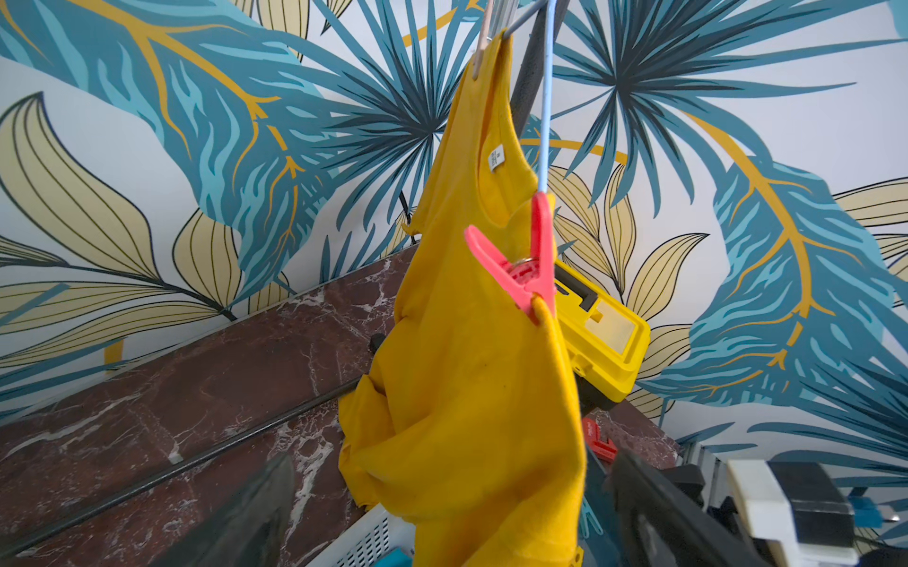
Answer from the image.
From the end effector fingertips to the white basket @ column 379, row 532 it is 33.8 cm.
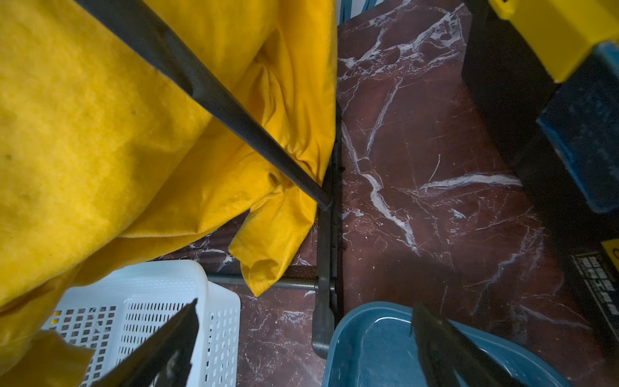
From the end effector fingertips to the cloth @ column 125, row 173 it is 10.3 cm.
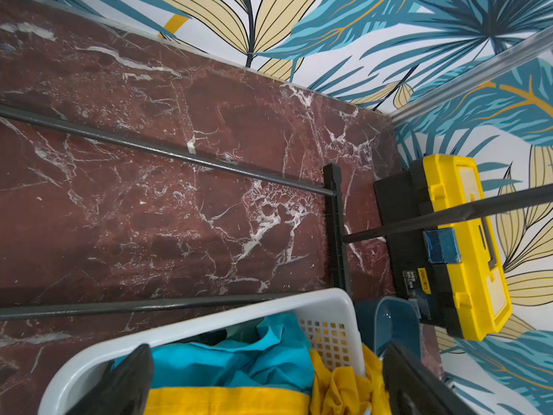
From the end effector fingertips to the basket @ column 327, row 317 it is 31.9 cm.
